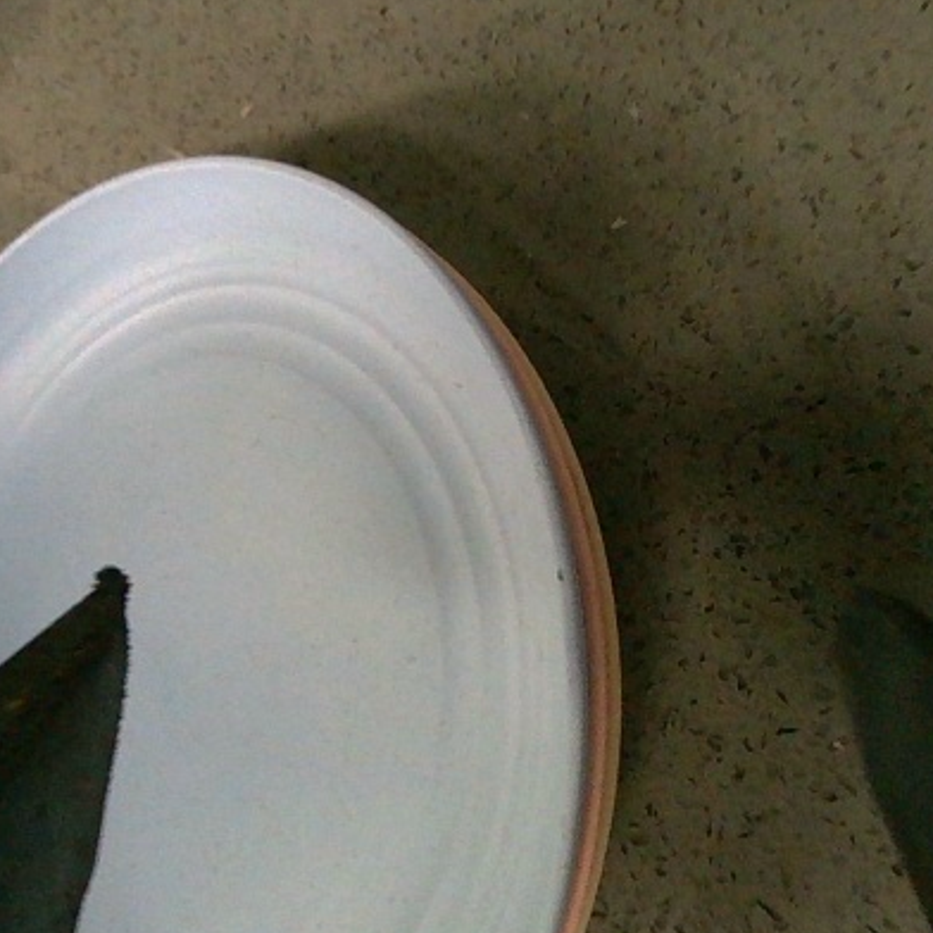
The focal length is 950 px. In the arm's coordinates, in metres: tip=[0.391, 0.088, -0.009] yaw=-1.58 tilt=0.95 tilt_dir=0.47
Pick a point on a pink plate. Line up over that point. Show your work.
Pink plate: at (584, 605)
Where the gripper would land: (699, 642)
Gap right in the image ≈ -0.007 m
Gap up in the image ≈ 0.005 m
Image right, in the arm's axes = (cos(yaw), sin(yaw)) = (cos(-1.58), sin(-1.58)) = (-0.009, -1.000)
Image up, in the arm's axes = (-sin(yaw), cos(yaw)) = (1.000, -0.009)
Move = gap right × image right + gap up × image up = -0.007 × (-0.009, -1.000) + 0.005 × (1.000, -0.009) = (0.005, 0.007) m
New position = tip + move = (0.391, 0.088) + (0.005, 0.007) = (0.396, 0.095) m
Distance to move = √(0.005² + 0.007²) = 0.009 m
Lined up already (within 0.02 m)? 0.009 < 0.02, so yes
